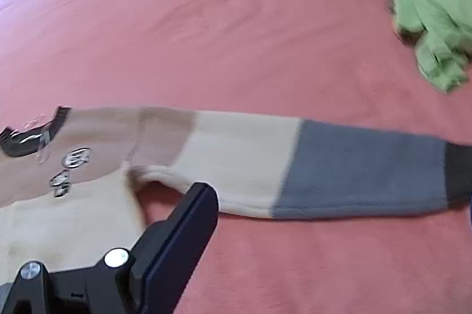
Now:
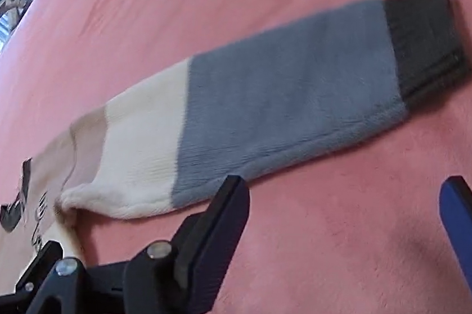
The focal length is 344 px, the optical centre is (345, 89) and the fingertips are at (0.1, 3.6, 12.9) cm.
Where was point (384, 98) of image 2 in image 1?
[436, 196]
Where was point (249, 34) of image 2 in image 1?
[346, 123]
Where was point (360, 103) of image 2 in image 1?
[422, 194]
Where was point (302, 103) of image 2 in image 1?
[386, 182]
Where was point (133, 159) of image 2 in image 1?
[225, 167]
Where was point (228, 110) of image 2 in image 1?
[332, 168]
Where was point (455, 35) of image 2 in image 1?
out of view
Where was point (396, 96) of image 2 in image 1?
[443, 197]
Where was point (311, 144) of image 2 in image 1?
[390, 207]
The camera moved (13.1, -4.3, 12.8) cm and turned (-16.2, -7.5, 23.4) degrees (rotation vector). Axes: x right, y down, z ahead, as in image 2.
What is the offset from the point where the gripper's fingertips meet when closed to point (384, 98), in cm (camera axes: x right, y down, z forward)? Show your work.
Same point in image 1: (436, 196)
Lens distortion: too large to triangulate
Estimated depth ≈ 19.9 cm
Right of the camera = (x - centre x) * depth / focal length = (384 - 345) * 19.9 / 344 = 2.3 cm
Down from the camera = (y - centre y) * depth / focal length = (98 - 89) * 19.9 / 344 = 0.5 cm
From the fingertips = (right, down, depth) - fingertips = (2.3, 0.5, 19.9) - (0.1, 3.6, 12.9) = (2.2, -3.1, 7.0) cm
Between the fingers? no
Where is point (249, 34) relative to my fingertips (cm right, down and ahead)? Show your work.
Same point in image 1: (346, 123)
Lens distortion: small
Corrected for the turn = (346, 123) rotated by (16.2, 7.5, -23.4) degrees = (384, 15)
Parallax in x = 384 - 249 = 135 px
Pixels from centre = 384 - 345 = 39 px
Depth = (focal length * move right - pixels from centre * move ahead) / parallax = (344 * 13.1 - 39 * 12.8) / 135 = (4506.4 - 499.2) / 135 = 4007.2 / 135 = 29.7 cm
Right of the camera ≈ -8.6 cm
Down from the camera ≈ -4.9 cm
From the fingertips = (right, down, depth) - fingertips = (-8.6, -4.9, 29.7) - (0.1, 3.6, 12.9) = (-8.7, -8.5, 16.8) cm
Between the fingers? no
